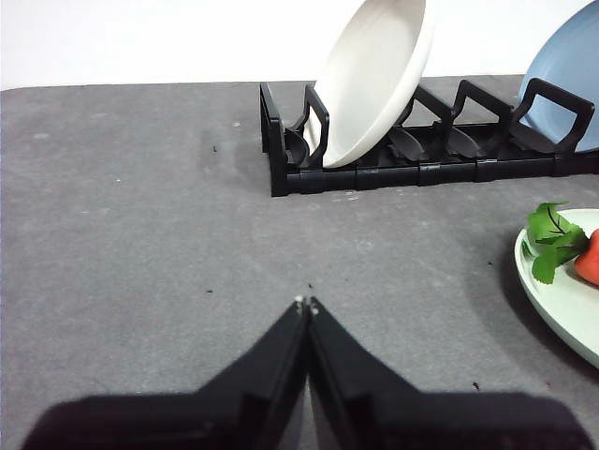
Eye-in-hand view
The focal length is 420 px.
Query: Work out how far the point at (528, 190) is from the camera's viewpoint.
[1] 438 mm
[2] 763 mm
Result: 1
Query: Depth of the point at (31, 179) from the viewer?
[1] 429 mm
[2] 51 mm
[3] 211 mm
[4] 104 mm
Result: 1
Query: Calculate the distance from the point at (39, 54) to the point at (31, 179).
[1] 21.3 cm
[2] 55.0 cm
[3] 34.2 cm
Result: 3
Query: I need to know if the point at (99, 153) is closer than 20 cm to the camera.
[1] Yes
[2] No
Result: 2
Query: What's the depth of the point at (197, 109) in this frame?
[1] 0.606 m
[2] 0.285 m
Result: 1
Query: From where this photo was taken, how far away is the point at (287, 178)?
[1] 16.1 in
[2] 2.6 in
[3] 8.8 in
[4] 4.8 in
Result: 1
